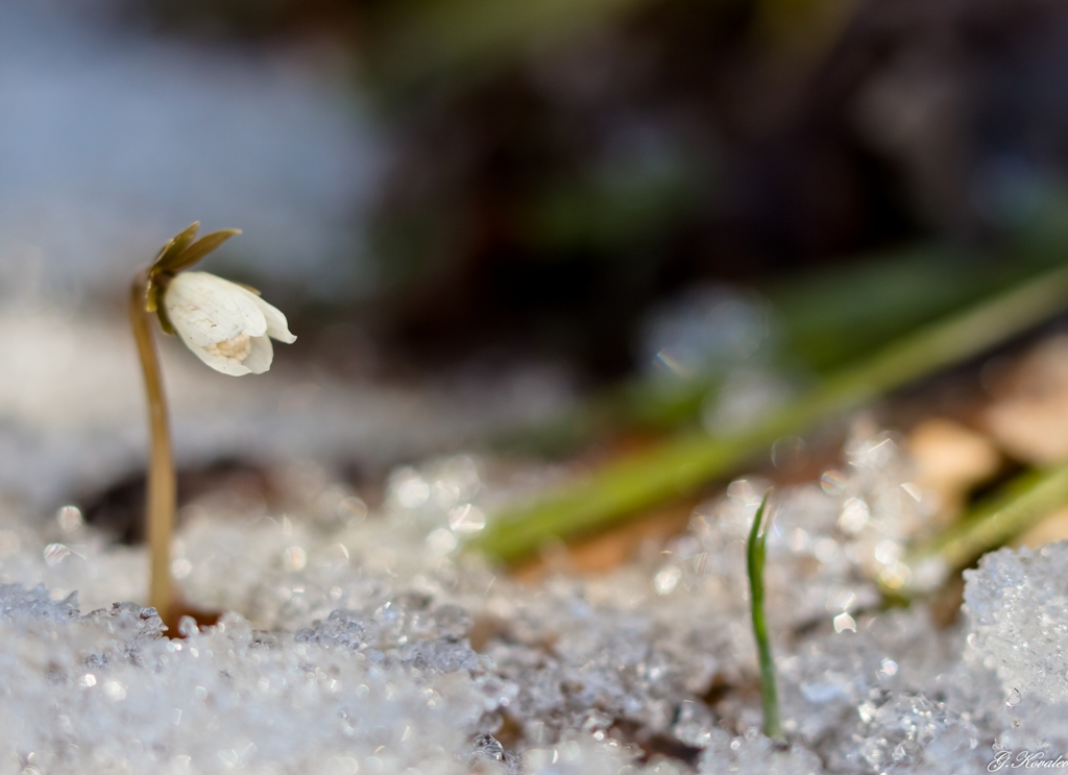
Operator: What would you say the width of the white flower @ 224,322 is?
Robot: 11 mm
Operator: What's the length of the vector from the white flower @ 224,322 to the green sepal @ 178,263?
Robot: 14 mm
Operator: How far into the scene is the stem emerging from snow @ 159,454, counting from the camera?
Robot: 177 mm
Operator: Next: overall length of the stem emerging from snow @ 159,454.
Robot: 48 mm
